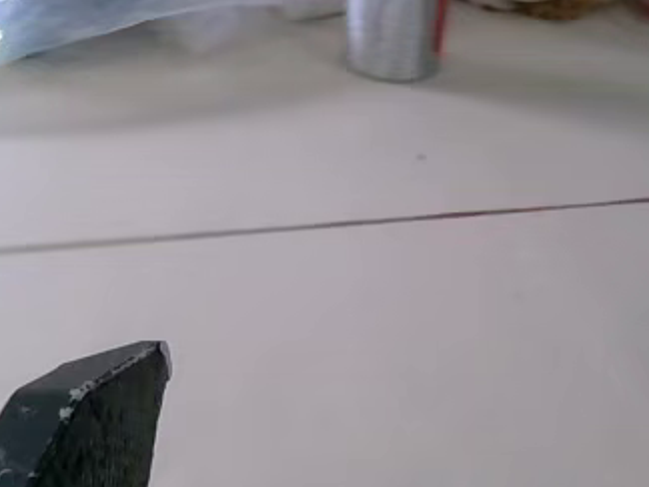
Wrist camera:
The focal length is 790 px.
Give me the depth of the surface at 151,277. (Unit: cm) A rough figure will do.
27

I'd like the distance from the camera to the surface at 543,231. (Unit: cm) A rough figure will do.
30

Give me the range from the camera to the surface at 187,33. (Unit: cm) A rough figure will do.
39

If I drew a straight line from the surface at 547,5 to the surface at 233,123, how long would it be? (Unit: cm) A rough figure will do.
20

